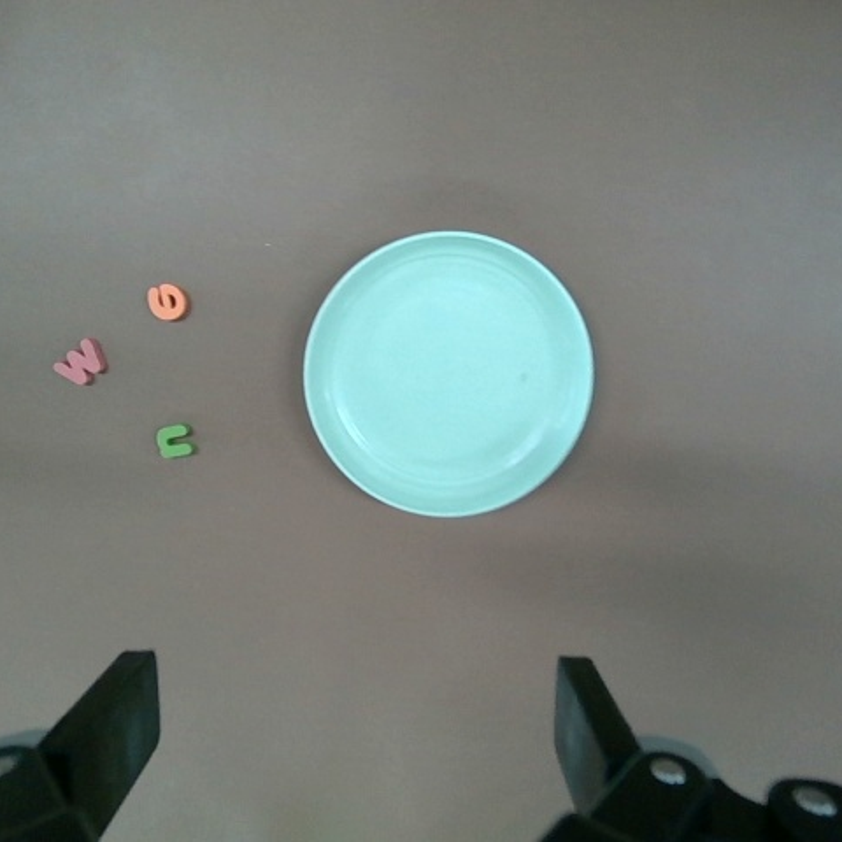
The fingertips would come level with the plate located at <448, 376> after a forward move of 335 millimeters.
For the arm to point straight at the plate located at <448, 376>, its up/down shift in the gripper's own frame is 56 millimeters up.
Seen from the wrist camera, the plate located at <448, 376> is offset from the fingertips by 43 millimeters to the right.
